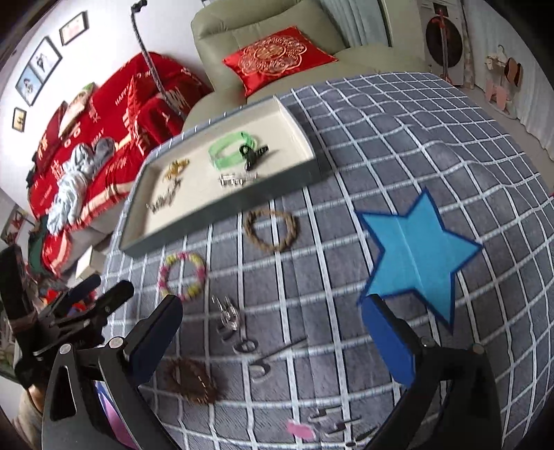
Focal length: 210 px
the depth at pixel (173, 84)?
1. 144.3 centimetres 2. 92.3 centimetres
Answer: 2
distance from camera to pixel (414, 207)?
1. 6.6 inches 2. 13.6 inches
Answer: 1
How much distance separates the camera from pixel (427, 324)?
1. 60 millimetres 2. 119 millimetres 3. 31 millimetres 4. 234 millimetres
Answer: 2
